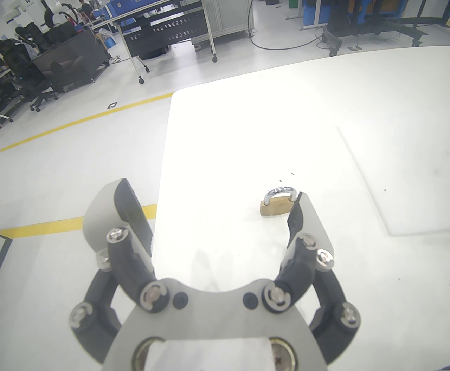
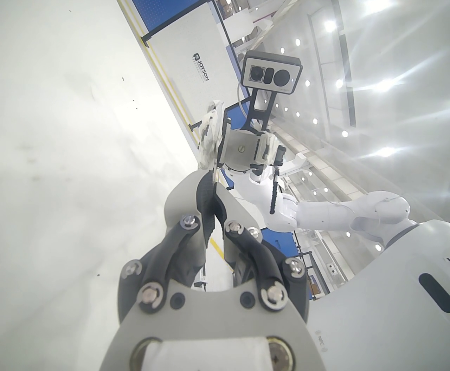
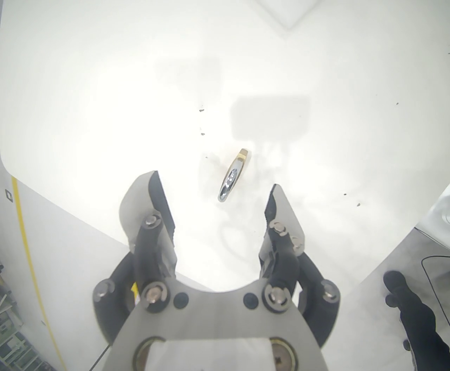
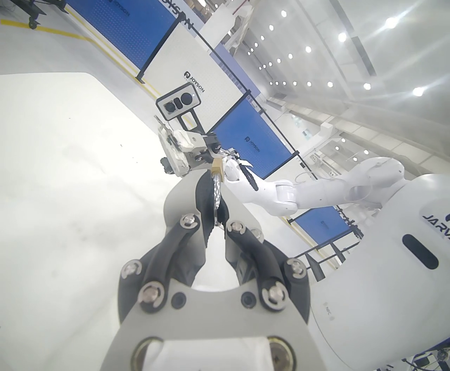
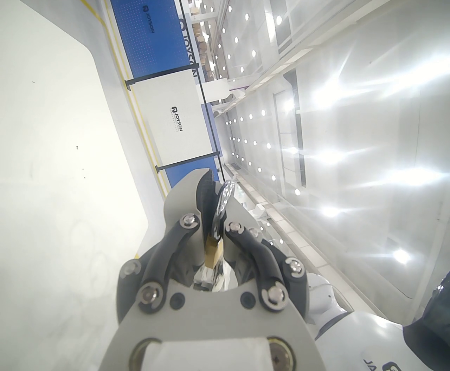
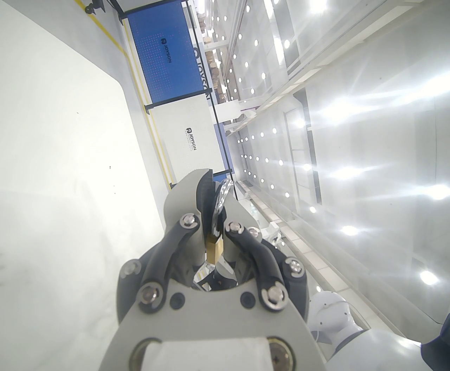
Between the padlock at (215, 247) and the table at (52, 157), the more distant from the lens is the table.
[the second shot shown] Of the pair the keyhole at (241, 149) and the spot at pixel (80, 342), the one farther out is the keyhole at (241, 149).
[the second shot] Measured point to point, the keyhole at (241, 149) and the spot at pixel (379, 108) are 207.5in apart.
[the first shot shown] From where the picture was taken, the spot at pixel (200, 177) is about 11.4in away.
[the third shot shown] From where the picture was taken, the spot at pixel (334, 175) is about 6.3in away.
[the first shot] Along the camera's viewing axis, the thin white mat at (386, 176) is 9.0in out.
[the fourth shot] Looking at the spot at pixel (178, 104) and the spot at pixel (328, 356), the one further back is the spot at pixel (328, 356).
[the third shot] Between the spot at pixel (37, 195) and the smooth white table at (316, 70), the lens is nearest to the smooth white table at (316, 70).
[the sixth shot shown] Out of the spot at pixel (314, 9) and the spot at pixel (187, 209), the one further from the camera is the spot at pixel (314, 9).
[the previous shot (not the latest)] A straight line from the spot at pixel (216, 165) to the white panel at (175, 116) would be 43.6in long.
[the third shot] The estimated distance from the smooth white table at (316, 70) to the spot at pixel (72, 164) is 12.3in.
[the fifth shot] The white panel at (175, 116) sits 109.4in from the camera.
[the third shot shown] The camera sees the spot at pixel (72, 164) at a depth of 9.1in.
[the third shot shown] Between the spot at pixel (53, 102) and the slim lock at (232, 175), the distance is 10.3in.
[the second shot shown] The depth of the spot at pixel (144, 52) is 95.3in.
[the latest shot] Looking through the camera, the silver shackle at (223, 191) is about 4.6in away.
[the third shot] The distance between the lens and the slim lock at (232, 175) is 4.9in.
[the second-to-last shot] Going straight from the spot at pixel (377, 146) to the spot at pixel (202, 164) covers 134.5in.
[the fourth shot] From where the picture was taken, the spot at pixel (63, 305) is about 7.9in away.
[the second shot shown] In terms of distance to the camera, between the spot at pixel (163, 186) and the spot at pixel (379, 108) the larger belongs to the spot at pixel (379, 108).
